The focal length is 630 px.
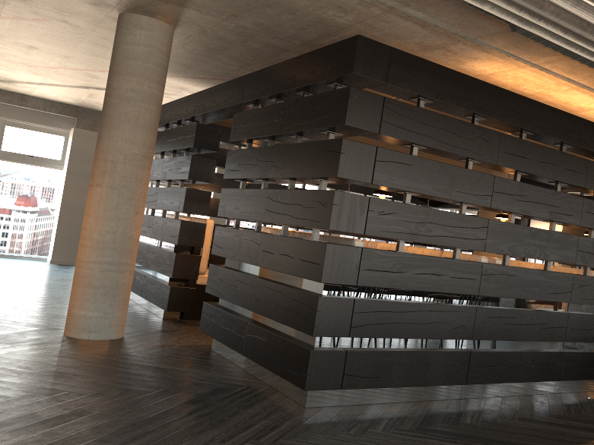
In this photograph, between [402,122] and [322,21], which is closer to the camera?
[402,122]

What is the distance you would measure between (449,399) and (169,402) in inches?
86.5

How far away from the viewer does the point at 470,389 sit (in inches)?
211

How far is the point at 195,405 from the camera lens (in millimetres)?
4603

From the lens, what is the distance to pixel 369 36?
19.1ft

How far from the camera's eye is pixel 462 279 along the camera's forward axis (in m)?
5.20

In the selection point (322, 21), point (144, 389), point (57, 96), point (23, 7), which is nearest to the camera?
point (144, 389)

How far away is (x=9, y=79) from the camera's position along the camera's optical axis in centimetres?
1210

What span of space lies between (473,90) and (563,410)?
290 cm

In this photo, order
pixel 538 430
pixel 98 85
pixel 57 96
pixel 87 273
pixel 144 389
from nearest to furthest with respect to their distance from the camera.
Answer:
pixel 538 430, pixel 144 389, pixel 87 273, pixel 98 85, pixel 57 96

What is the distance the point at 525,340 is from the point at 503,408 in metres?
0.76

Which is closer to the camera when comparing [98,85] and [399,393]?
[399,393]

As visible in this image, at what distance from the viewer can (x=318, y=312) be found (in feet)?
15.3

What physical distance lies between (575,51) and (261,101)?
130 inches

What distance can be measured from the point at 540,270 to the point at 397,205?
68.1 inches

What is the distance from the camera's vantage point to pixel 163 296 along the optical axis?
322 inches

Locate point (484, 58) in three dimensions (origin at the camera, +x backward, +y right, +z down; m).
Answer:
(-5.70, 1.72, -1.54)

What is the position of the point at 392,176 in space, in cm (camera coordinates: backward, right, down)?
(-486, 72, -35)

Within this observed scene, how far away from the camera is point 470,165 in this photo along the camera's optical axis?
5328 mm

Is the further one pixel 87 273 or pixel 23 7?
pixel 23 7

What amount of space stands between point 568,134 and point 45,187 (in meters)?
11.3

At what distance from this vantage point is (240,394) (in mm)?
4985

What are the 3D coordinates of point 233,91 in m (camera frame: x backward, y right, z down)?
(-6.99, -0.61, -1.36)
